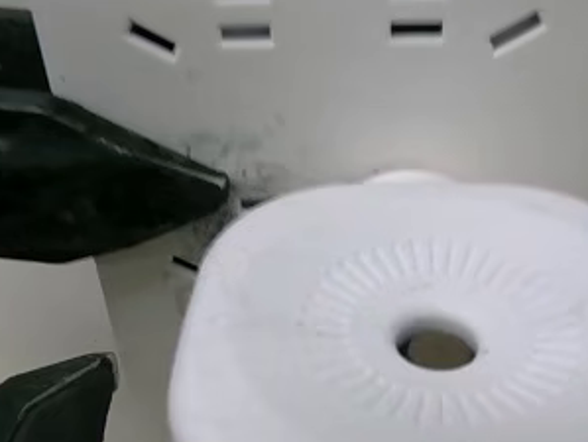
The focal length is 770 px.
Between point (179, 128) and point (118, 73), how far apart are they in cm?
1.2

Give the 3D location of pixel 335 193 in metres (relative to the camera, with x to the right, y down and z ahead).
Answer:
(0.005, -0.003, 0.099)

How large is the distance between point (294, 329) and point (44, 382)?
2.9 centimetres

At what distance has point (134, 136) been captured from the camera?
12.3 cm

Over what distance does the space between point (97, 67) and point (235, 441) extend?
7.5 centimetres

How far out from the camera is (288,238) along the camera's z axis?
0.09 m

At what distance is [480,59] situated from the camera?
11.1 cm

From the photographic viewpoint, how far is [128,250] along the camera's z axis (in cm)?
14.2

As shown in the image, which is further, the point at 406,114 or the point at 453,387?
the point at 406,114

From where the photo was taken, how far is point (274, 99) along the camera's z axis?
0.12 m

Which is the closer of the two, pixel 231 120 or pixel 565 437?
pixel 565 437

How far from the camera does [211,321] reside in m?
0.08

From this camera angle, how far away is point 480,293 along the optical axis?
0.277 feet

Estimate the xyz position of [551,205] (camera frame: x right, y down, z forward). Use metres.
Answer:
(0.032, -0.002, 0.096)

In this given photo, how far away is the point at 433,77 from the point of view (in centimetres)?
11.4

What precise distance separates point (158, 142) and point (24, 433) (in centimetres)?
6.4

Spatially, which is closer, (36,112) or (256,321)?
(256,321)

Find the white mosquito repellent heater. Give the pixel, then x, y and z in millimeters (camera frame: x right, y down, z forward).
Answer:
[445,415], at (14, 18, 70)
